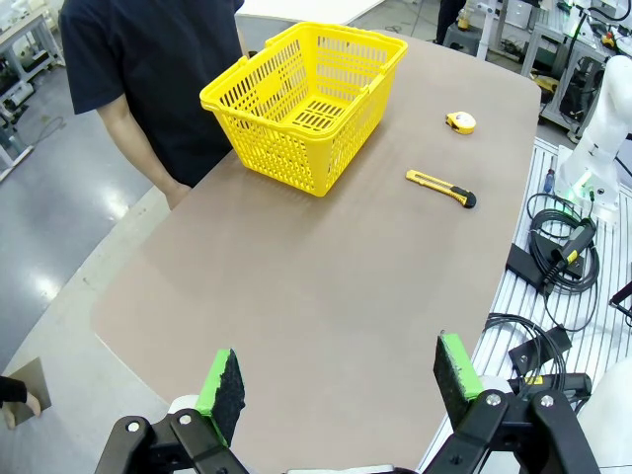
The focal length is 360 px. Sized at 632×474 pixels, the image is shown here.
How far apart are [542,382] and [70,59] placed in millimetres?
1105

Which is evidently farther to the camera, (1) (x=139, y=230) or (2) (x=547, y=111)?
(2) (x=547, y=111)

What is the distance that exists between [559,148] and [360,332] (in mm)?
890

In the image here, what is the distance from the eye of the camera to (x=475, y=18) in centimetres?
227.1

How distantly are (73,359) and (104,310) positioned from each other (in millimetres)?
1175

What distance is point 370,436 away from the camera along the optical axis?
1.428 feet

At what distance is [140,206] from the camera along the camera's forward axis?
1.82m

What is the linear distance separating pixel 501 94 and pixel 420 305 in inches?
26.70

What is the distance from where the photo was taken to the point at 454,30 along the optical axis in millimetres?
2206

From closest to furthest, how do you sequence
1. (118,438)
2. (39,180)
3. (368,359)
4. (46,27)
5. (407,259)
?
1. (118,438)
2. (368,359)
3. (407,259)
4. (39,180)
5. (46,27)

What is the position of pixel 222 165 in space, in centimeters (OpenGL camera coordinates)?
(-19.1, 15.5, -71.9)

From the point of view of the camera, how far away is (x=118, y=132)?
681 millimetres

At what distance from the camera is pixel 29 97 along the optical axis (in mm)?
2965

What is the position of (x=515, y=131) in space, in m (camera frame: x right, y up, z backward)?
(0.491, 0.262, -0.748)

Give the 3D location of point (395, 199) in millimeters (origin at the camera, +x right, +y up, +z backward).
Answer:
(150, 73, -648)

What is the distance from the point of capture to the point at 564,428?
0.225 ft

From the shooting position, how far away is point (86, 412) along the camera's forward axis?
3.973ft

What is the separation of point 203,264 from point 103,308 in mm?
209

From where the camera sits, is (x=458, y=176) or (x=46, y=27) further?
(x=46, y=27)

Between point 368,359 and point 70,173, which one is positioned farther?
point 70,173

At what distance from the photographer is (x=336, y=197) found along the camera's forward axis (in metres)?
0.66

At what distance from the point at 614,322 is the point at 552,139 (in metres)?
1.86

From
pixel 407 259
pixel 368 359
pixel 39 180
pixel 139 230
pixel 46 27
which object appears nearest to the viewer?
pixel 368 359
